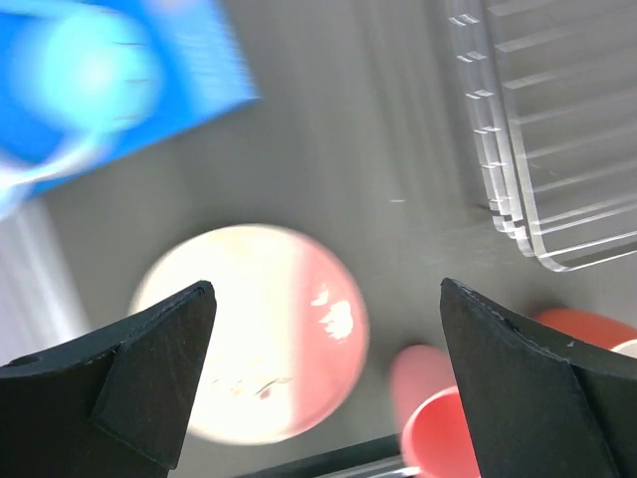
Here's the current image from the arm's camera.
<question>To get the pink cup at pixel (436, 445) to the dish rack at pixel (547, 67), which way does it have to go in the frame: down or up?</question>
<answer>Up.</answer>
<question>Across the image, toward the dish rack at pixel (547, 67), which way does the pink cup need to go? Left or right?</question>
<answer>Right.</answer>
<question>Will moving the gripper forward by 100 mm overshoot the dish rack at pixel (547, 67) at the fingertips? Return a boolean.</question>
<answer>False</answer>
